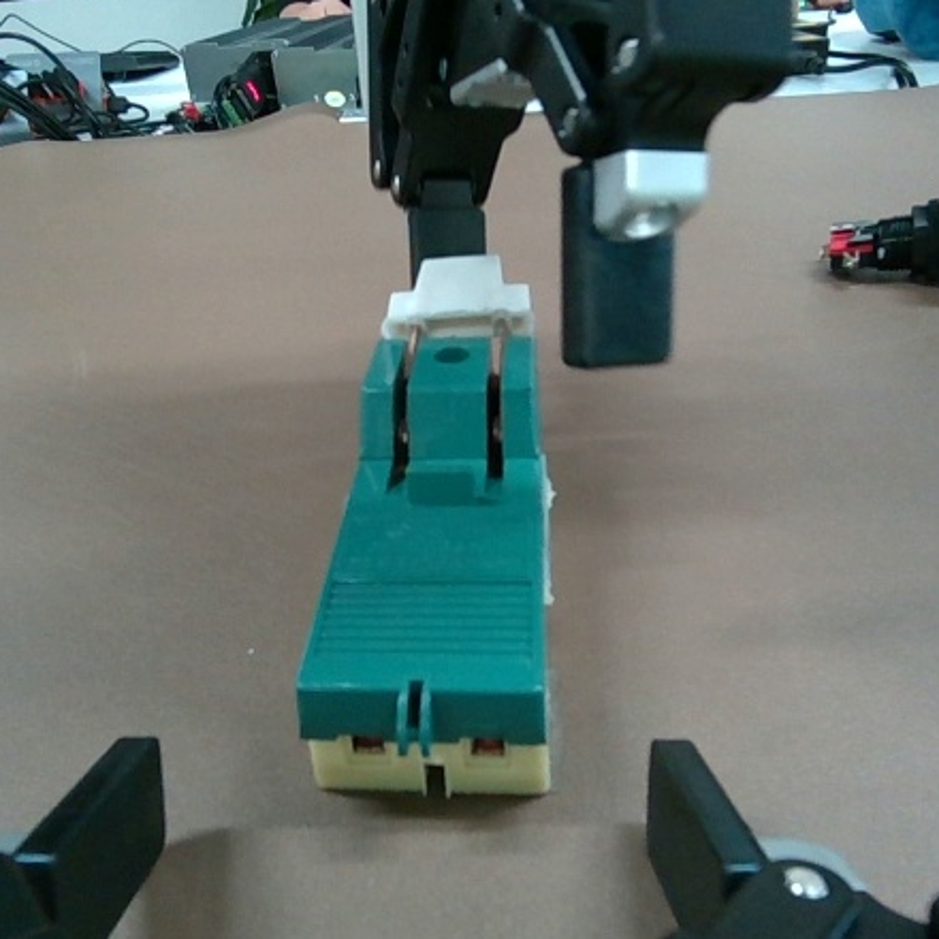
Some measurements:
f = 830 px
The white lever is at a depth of 21.4 centimetres.
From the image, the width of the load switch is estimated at 4.3 centimetres.
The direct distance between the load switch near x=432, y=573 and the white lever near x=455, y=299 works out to 8.4 centimetres.
